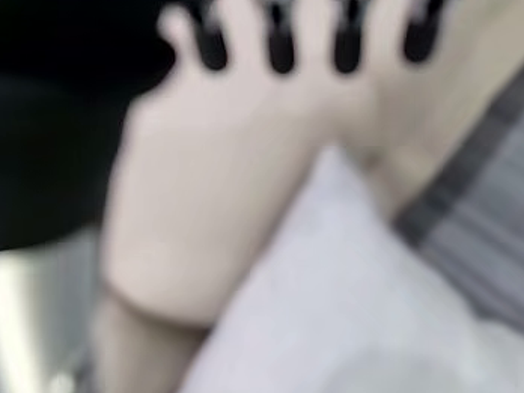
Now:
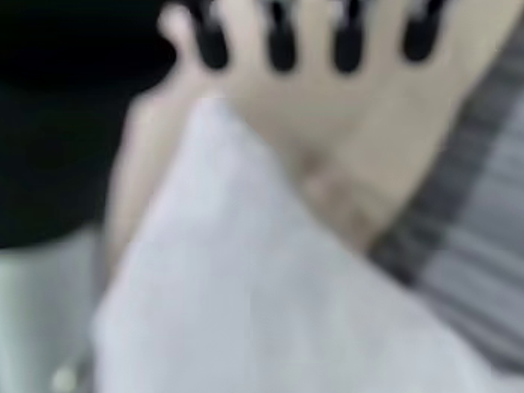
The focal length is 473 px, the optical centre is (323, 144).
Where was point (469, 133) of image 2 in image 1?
[490, 121]
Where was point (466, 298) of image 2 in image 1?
[463, 256]
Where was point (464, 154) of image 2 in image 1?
[481, 137]
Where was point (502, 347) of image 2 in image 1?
[484, 294]
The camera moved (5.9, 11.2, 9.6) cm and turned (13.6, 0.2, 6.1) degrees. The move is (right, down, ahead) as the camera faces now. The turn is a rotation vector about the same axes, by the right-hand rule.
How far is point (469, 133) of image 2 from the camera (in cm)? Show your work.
Match in image 1: (490, 121)
Lens distortion: small
Without the rotation = (490, 121) rotated by (-13.6, -0.2, -6.1) degrees = (493, 216)
Parallax in y = 216 - 133 = 83 px
Pixels from centre = 216 - 144 = 72 px
Depth = (focal length · move down - pixels from centre · move ahead) / parallax = (473 · 11.2 - 72 · 9.6) / 83 = (5297.6 - 691.2) / 83 = 4606.4 / 83 = 55.5 cm
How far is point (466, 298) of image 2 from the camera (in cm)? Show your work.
Match in image 1: (463, 256)
Lens distortion: small
Without the rotation = (463, 256) rotated by (-13.6, -0.2, -6.1) degrees = (492, 366)
Parallax in y = 366 - 298 = 68 px
Pixels from centre = 366 - 144 = 222 px
Depth = (focal length · move down - pixels from centre · move ahead) / parallax = (473 · 11.2 - 222 · 9.6) / 68 = (5297.6 - 2131.2) / 68 = 3166.4 / 68 = 46.6 cm
